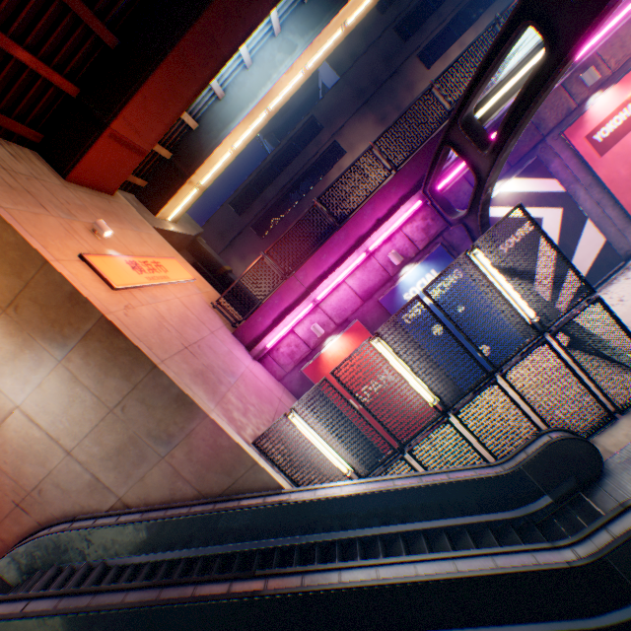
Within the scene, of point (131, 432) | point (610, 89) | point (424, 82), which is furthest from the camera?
point (424, 82)

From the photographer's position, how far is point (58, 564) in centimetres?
692

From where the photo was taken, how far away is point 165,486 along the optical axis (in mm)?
7109

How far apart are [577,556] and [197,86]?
1474 centimetres

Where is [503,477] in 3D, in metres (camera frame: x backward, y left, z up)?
(-6.18, -3.68, -3.17)

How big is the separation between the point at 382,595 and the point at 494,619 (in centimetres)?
160

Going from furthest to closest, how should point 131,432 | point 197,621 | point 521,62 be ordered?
point 131,432, point 521,62, point 197,621

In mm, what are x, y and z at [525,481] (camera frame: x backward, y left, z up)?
(-6168, -4115, -3248)

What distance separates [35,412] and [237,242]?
2565cm

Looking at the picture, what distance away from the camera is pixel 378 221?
397 inches

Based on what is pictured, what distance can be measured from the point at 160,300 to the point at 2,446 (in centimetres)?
466

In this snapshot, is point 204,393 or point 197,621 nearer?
point 197,621

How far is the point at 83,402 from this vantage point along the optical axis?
6871 millimetres

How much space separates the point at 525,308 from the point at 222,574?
709 centimetres

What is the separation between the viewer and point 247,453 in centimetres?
689

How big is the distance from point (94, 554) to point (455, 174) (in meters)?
12.8

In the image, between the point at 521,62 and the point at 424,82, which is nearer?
the point at 521,62

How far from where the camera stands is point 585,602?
4320mm

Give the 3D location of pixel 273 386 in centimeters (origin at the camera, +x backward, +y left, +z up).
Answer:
(-1037, 138, -235)

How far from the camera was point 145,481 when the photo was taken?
7.11 meters

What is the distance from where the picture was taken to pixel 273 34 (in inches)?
534

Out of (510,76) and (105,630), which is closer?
(105,630)

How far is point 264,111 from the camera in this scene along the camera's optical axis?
14.9 metres
